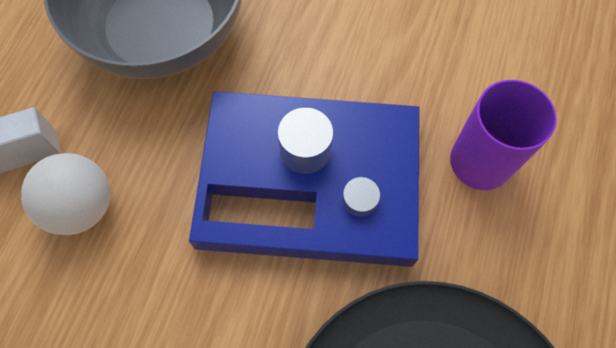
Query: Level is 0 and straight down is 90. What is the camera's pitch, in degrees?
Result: around 68 deg
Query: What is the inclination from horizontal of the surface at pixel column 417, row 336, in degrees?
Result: around 0 deg
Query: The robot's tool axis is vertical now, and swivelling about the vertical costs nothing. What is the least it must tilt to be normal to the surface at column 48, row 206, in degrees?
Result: around 36 deg
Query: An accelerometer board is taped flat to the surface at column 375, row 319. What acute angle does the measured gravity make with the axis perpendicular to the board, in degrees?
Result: around 27 deg
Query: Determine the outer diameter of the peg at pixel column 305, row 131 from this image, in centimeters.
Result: around 3 centimetres
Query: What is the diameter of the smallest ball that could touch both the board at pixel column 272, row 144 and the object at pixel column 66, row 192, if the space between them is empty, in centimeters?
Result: around 5 centimetres
